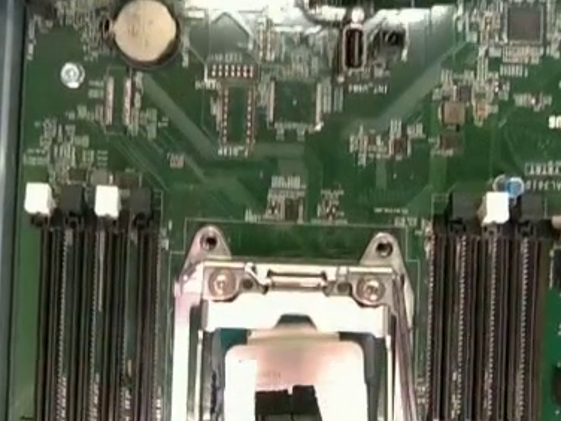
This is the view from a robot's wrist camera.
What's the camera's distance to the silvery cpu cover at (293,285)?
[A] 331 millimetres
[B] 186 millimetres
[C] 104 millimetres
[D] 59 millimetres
B
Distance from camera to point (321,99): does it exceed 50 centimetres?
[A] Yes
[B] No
B
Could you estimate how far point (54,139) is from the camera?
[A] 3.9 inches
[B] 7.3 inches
B
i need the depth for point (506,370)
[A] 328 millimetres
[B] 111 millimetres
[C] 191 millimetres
C
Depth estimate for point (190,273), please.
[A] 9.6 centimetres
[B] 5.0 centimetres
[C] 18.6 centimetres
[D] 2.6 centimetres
C
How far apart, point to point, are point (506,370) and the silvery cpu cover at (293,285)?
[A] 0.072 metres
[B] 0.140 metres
A
